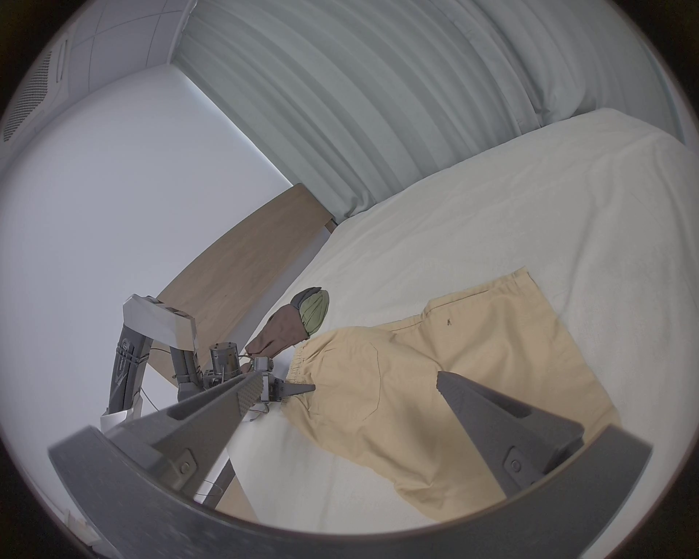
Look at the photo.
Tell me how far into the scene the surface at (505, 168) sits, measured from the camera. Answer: approximately 46.4 cm
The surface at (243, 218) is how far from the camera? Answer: approximately 108.5 cm
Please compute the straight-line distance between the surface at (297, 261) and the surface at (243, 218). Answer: approximately 45.4 cm
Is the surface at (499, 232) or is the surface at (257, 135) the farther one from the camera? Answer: the surface at (257, 135)
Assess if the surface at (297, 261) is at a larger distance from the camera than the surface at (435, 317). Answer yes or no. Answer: yes
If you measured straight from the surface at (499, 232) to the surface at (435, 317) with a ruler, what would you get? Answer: approximately 23.7 cm
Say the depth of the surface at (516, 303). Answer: approximately 19.8 cm
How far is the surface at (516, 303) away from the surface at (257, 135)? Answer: approximately 170.8 cm
